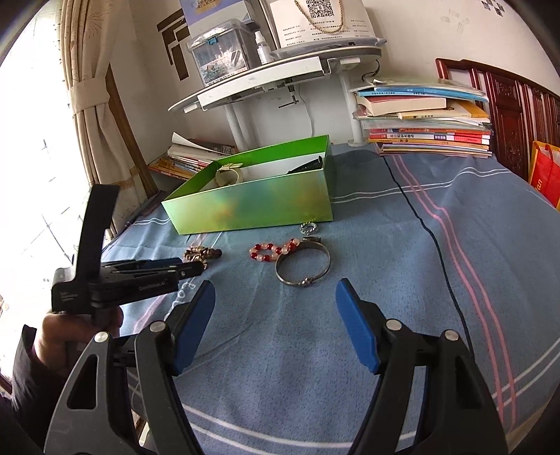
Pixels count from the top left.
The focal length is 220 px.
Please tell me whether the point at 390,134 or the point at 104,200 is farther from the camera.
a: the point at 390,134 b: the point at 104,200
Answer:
a
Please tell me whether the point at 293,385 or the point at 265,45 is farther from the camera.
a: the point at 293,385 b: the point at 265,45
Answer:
b
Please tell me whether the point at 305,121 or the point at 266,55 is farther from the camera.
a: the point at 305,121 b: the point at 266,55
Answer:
a
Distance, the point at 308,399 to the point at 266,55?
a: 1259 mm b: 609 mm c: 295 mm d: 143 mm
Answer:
b
